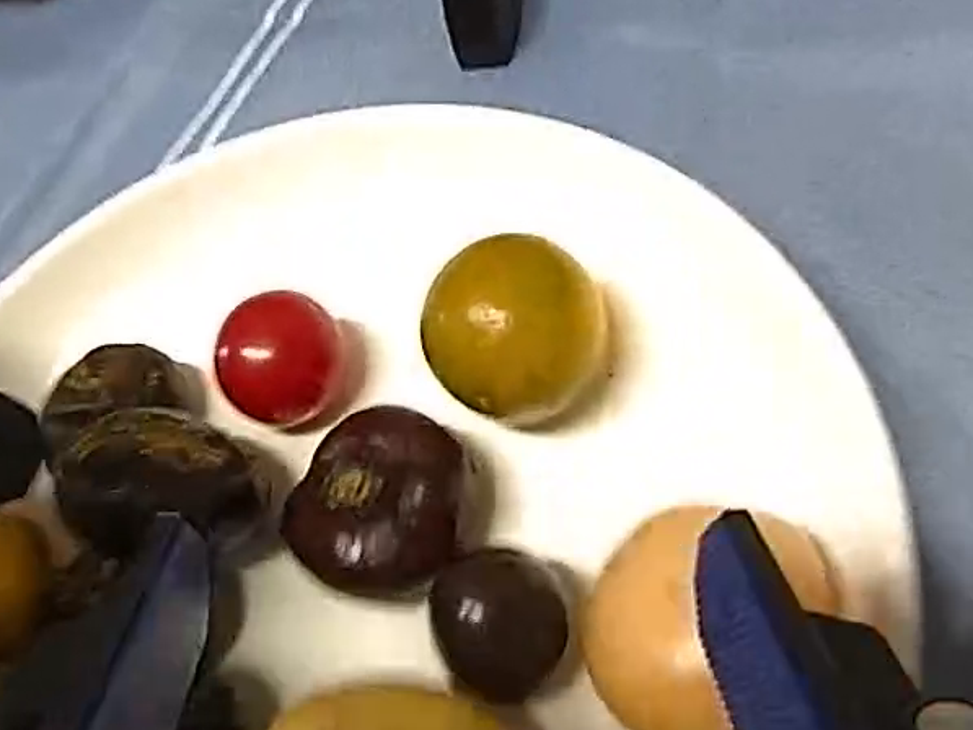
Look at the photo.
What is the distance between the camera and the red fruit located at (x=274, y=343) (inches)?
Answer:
8.8 inches
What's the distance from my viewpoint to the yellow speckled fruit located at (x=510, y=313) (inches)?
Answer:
7.7 inches
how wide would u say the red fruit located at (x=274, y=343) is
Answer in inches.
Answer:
1.2 inches
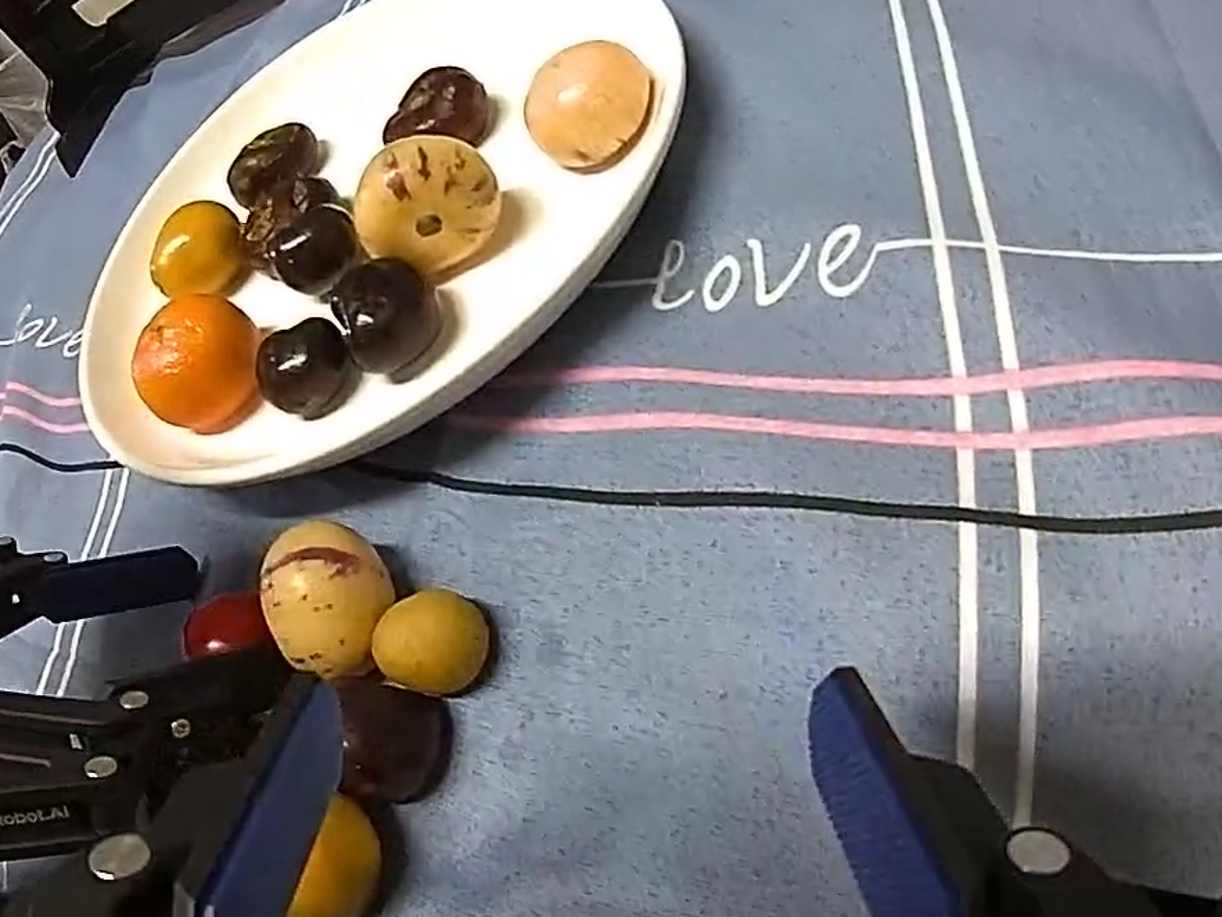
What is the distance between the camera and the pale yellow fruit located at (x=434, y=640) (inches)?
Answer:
7.7 inches
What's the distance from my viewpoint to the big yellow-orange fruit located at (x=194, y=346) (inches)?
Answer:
10.0 inches
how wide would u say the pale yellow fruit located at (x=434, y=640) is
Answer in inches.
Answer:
1.1 inches
